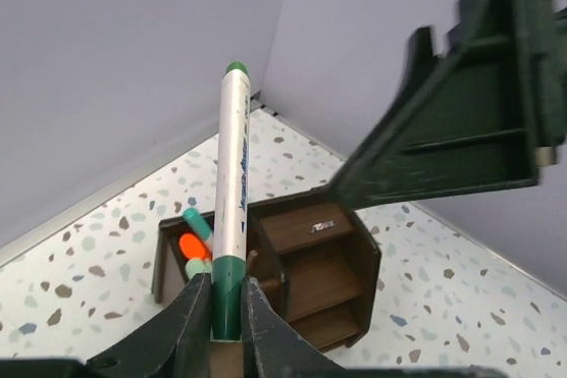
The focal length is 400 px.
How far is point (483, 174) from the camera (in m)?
0.177
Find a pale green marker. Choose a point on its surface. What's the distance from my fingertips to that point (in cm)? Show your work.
Where the fingertips would meet: at (226, 284), depth ~ 14.8 cm
Pale green marker: at (228, 241), depth ~ 14.9 cm
Forward = object depth - fingertip depth = 14.9 - 14.8 = 0.1 cm
Right of the fingertips ~ 0.1 cm
Down from the fingertips ~ -1.6 cm
Straight-line distance = sqrt(forward**2 + right**2 + down**2) = sqrt(0.1**2 + 0.1**2 + (-1.6)**2) = 1.6 cm
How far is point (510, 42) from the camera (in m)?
0.163
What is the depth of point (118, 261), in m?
0.464
